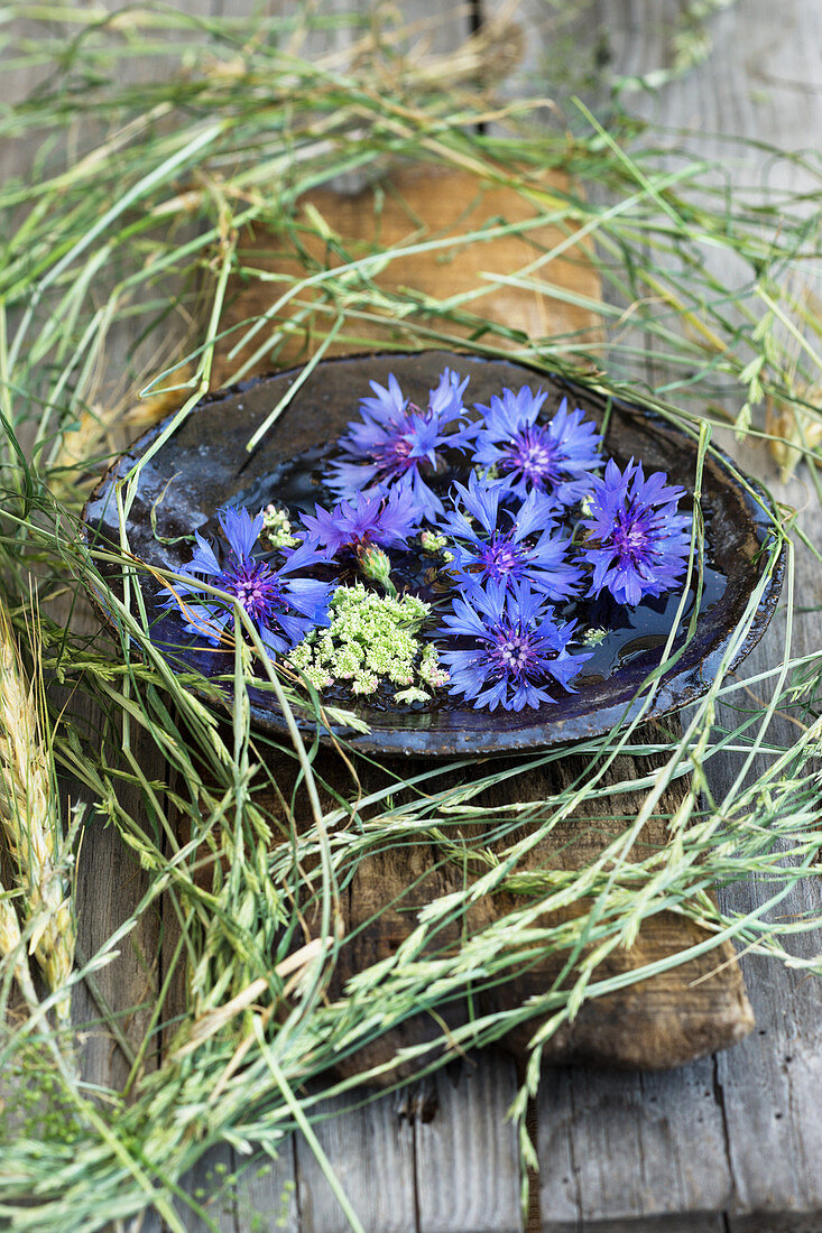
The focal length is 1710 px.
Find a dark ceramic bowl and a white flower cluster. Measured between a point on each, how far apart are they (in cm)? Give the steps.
Dark ceramic bowl: pixel (302, 451), depth ≈ 55.2 cm
White flower cluster: pixel (371, 646), depth ≈ 49.0 cm
Gap across the image ≈ 6.7 cm
Depth gap = 55.2 - 49.0 = 6.2 cm
Distance = sqrt(gap across the image^2 + depth gap^2) = sqrt(6.7^2 + 6.2^2) = 9.1 cm
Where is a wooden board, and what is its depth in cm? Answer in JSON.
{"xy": [418, 873], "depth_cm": 47.3}
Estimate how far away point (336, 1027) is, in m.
0.425
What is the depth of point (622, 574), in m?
0.495
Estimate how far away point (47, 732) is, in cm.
48.8
